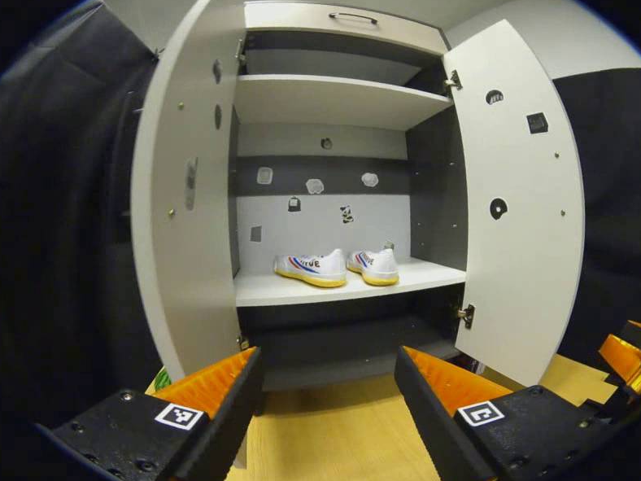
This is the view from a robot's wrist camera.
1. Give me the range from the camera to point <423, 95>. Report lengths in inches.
It's roughly 17.5 inches from the lens.
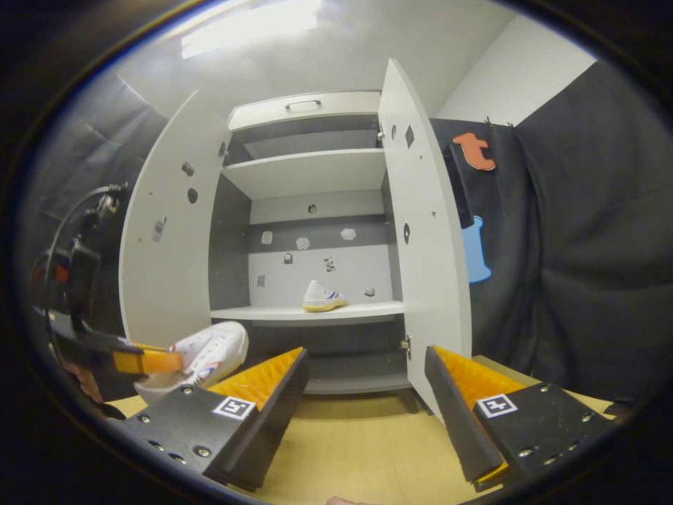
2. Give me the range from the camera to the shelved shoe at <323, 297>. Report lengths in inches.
It's roughly 19.4 inches from the lens.
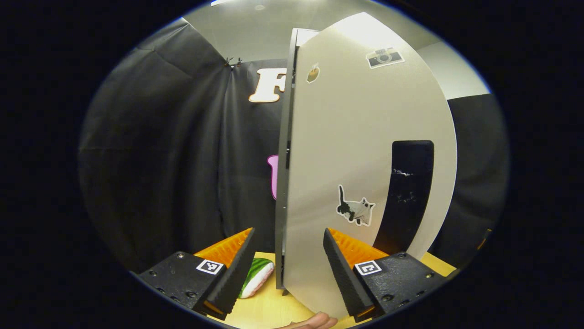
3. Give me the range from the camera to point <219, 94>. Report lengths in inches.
It's roughly 26.9 inches from the lens.
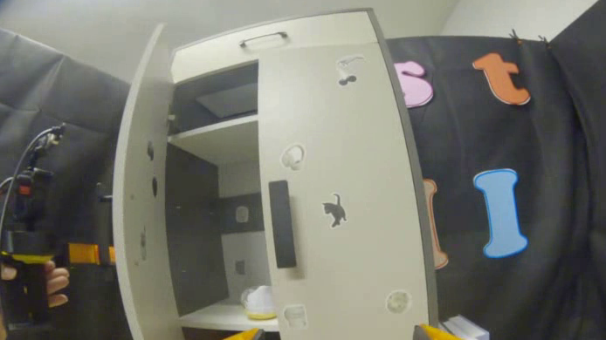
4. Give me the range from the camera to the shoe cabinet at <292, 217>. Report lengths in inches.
It's roughly 17.1 inches from the lens.
